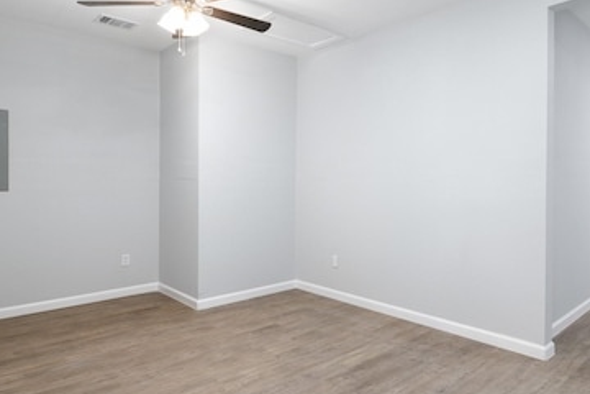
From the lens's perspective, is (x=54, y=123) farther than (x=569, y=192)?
Yes

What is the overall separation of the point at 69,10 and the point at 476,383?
14.4ft

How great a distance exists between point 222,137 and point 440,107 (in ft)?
7.41

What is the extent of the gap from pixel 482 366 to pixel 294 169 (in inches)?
121

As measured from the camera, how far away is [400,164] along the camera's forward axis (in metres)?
3.92

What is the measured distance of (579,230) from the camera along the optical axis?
3530 millimetres

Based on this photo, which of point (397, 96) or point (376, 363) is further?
point (397, 96)

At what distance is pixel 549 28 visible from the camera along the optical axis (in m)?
2.75

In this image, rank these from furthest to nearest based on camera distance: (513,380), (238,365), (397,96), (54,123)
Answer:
1. (54,123)
2. (397,96)
3. (238,365)
4. (513,380)

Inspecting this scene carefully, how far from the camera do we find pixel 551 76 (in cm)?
279

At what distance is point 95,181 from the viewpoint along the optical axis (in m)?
4.93

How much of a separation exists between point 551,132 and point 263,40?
2983mm

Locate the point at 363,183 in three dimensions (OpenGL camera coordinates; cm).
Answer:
(72, 15, -434)

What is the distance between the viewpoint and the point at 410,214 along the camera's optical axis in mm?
3842

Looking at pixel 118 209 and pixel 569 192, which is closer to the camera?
pixel 569 192

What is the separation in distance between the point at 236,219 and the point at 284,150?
3.20 ft

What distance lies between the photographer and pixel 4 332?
4126 mm

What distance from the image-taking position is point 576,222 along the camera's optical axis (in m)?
3.48

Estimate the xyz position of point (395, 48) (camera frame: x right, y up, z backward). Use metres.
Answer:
(0.97, 1.40, -3.91)

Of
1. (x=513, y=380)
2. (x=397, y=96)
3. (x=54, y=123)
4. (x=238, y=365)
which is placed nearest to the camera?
(x=513, y=380)

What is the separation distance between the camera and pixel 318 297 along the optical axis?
4.79 m

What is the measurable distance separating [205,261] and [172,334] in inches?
33.6

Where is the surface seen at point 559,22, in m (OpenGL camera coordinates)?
(2.10, 1.39, -3.07)
